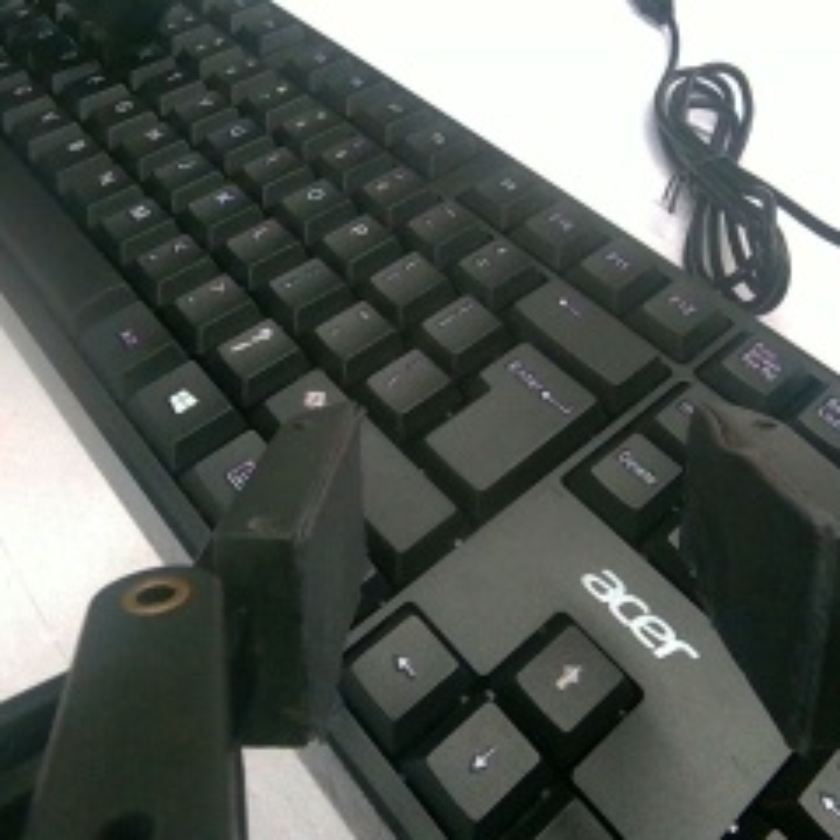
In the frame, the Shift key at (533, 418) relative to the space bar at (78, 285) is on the right.
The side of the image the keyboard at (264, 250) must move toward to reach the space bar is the left.
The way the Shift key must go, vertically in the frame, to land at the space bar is up.
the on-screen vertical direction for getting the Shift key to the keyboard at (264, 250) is up
